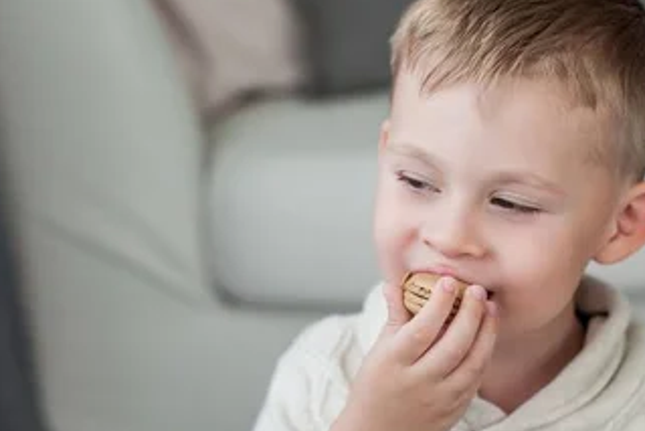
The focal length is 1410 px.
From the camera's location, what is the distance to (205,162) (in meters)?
1.55

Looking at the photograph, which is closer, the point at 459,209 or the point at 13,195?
the point at 459,209

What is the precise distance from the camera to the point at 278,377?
1002 millimetres

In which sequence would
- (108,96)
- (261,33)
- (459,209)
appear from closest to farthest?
(459,209) → (108,96) → (261,33)

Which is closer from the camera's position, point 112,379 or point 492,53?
point 492,53

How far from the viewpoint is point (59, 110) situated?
4.82ft

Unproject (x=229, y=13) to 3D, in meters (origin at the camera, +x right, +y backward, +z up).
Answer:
(-0.11, -1.73, 0.25)

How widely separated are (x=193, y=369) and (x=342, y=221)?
0.25 m

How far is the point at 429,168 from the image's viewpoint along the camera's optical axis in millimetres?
848

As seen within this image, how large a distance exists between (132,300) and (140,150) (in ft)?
0.55

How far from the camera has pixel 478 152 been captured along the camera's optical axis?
32.7 inches

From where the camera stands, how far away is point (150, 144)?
1.49 m

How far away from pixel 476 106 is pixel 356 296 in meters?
0.65

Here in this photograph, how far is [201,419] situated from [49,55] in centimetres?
43

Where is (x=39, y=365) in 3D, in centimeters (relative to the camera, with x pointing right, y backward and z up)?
(-31, -155, -16)

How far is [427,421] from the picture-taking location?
32.1 inches

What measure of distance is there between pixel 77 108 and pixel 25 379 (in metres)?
0.29

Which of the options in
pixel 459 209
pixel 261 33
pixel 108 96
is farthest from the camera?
pixel 261 33

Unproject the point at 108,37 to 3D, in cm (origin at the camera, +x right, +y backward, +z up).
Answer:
(-22, -146, 18)

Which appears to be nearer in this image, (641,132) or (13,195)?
(641,132)

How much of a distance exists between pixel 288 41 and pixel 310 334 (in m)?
0.79

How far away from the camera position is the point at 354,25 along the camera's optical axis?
5.57ft

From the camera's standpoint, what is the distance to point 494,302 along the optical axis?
86 cm
